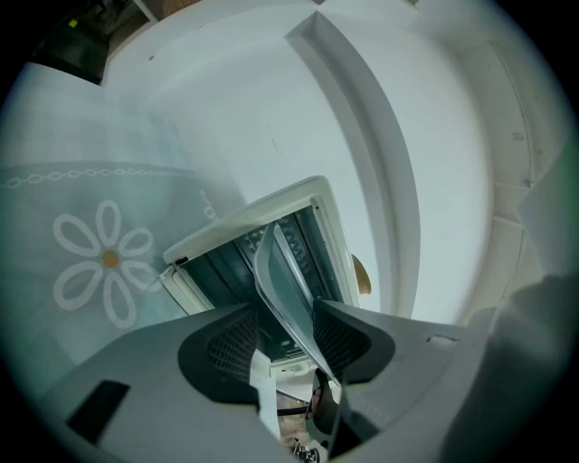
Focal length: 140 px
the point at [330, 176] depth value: 50cm.
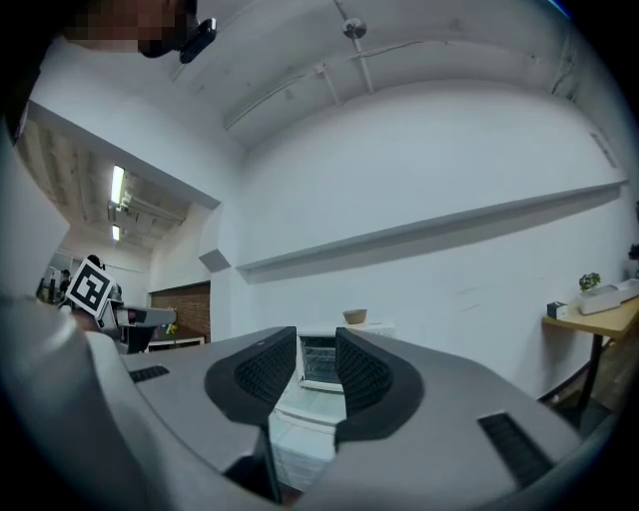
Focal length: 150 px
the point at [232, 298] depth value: 115cm.
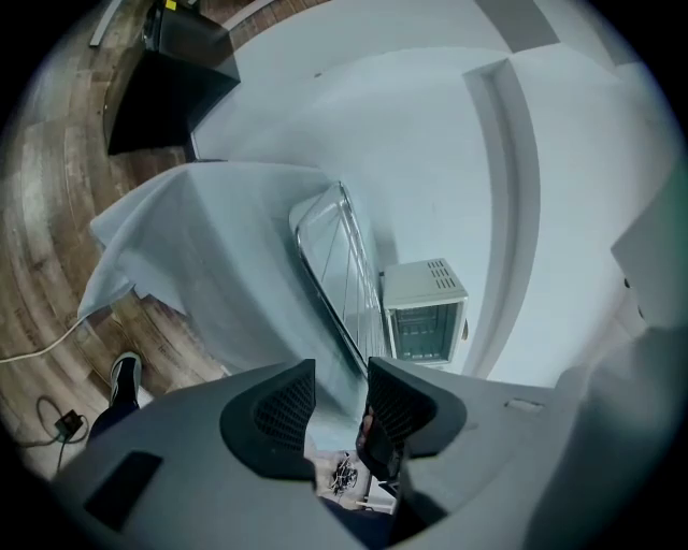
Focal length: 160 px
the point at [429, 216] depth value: 62cm.
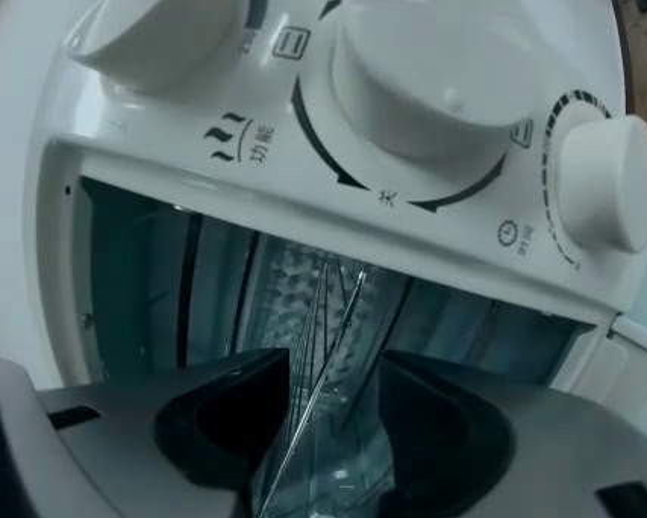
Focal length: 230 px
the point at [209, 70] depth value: 4cm.
